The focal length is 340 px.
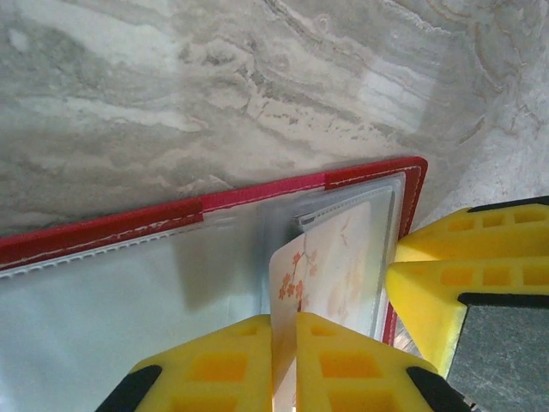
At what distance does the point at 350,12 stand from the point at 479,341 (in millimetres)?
103

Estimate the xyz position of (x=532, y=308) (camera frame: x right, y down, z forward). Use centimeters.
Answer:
(6.8, 2.7, 8.9)

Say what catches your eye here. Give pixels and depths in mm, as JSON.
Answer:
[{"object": "pale credit card", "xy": [329, 266], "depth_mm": 107}]

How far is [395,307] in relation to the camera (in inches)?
5.25

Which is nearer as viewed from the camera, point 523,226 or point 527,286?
point 527,286

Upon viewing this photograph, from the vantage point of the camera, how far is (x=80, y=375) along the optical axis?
0.075m

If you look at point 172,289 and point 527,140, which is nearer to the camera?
point 172,289

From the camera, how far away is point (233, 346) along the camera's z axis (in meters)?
0.071

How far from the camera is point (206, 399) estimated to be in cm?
5.8

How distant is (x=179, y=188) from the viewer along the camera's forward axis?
0.079 m

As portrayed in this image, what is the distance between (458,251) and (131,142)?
0.415ft

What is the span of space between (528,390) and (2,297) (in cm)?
13.6

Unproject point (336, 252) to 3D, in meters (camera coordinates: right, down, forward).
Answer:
(0.019, 0.015, 0.109)

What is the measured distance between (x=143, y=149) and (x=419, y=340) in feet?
0.364

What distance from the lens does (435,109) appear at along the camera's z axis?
0.137 metres

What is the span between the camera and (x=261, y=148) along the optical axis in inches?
3.51

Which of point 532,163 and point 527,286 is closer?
point 527,286

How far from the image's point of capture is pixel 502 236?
0.412 ft
